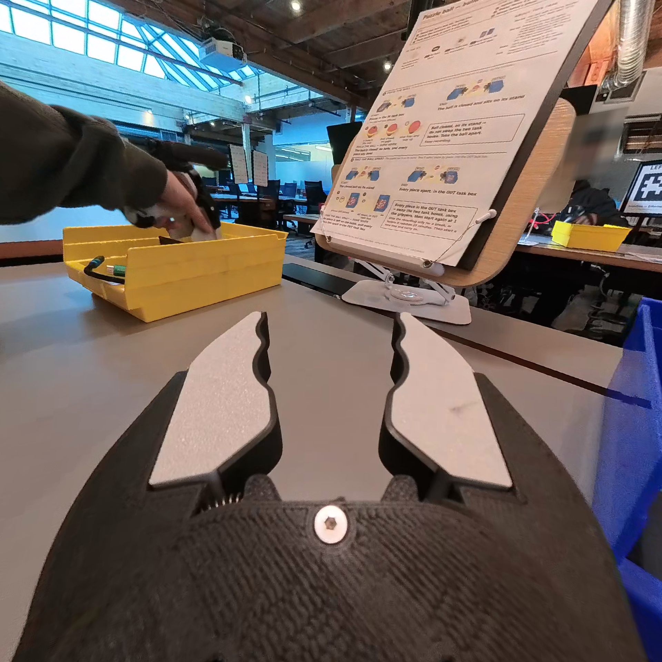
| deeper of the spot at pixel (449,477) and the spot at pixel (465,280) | spot at pixel (465,280) |
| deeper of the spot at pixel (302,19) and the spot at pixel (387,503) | spot at pixel (302,19) |
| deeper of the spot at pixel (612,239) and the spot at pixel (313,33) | spot at pixel (313,33) |
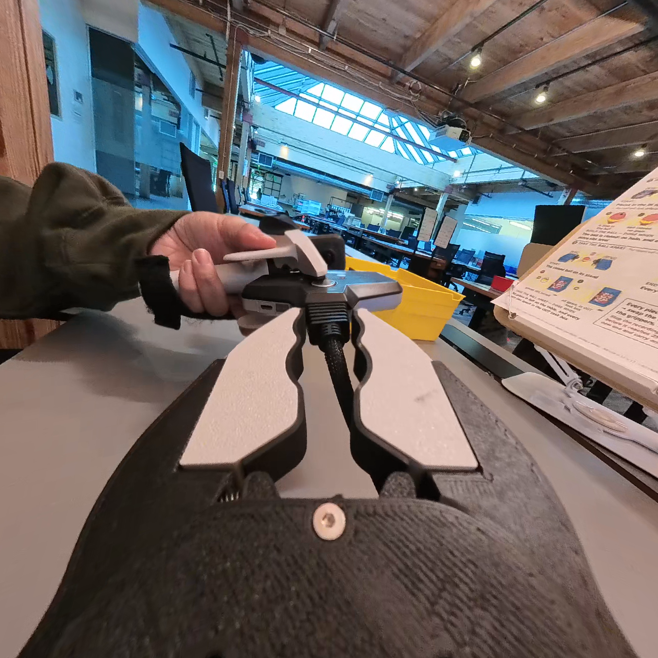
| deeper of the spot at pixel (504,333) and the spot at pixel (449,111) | spot at pixel (449,111) |
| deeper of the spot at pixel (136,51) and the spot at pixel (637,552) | spot at pixel (136,51) |
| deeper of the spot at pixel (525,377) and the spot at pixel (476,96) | spot at pixel (476,96) |
